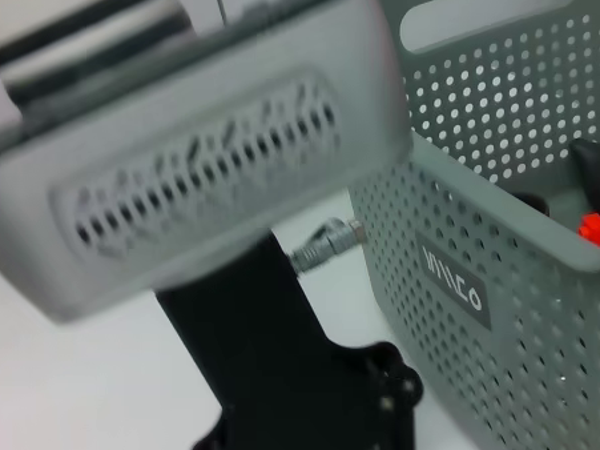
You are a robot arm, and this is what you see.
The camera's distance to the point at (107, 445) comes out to 424mm.
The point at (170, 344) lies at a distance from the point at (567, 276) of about 311mm.
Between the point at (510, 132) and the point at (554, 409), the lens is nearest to the point at (554, 409).
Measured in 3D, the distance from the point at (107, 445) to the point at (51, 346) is 114mm.
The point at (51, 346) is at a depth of 517mm.
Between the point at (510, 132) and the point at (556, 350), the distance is 267mm.
